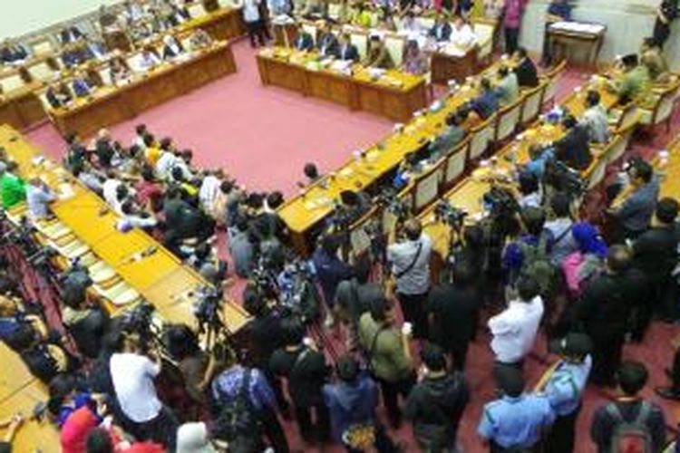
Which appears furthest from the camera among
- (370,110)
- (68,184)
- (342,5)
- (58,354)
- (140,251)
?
(342,5)

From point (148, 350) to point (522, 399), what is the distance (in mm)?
3286

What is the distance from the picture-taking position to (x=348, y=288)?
6.53 meters

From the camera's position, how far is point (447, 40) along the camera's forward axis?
14133mm

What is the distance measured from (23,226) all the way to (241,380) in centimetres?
506

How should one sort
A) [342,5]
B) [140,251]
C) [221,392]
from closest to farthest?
[221,392] < [140,251] < [342,5]

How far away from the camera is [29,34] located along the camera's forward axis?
58.8 ft

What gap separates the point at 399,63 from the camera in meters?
14.2

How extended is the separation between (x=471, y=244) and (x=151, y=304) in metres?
3.60

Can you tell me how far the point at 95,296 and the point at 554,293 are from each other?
17.8ft

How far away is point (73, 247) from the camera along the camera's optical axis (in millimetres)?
9773

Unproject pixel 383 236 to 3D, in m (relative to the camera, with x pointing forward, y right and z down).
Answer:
(8.75, 0.55, 0.13)

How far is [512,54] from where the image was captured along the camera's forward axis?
13.3 meters

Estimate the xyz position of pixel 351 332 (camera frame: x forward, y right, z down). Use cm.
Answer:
(733, 12, 114)

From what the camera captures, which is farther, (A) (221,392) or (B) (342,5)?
(B) (342,5)

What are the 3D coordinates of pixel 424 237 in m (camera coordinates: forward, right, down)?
(6.91, 0.85, 0.11)

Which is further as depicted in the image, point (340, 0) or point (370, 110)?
point (340, 0)

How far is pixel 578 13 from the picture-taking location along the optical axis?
13.6 m

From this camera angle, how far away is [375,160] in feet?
35.0

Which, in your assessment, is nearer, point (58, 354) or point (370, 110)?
point (58, 354)

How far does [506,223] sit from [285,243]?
335cm

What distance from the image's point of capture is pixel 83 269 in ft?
28.1

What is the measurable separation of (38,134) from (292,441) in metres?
11.4
